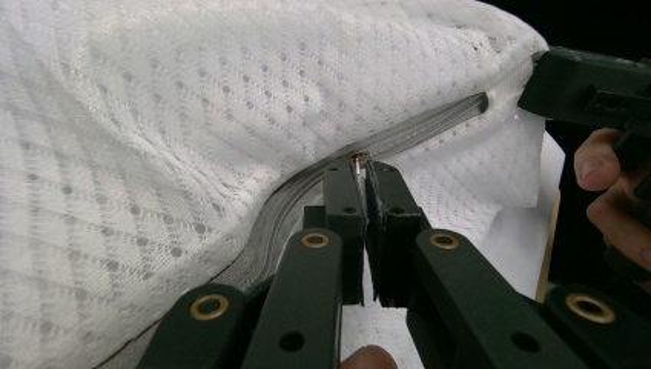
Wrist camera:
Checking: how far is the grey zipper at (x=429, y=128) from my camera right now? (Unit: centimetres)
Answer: I'd estimate 15.8 cm.
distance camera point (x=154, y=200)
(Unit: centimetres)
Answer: 9.7 cm, roughly.
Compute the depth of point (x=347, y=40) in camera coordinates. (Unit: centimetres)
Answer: Roughly 14.4 cm.
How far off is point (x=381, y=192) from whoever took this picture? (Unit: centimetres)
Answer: It's roughly 8.9 cm from the lens.
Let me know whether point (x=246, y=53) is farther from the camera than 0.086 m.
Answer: Yes
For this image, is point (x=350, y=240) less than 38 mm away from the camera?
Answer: No
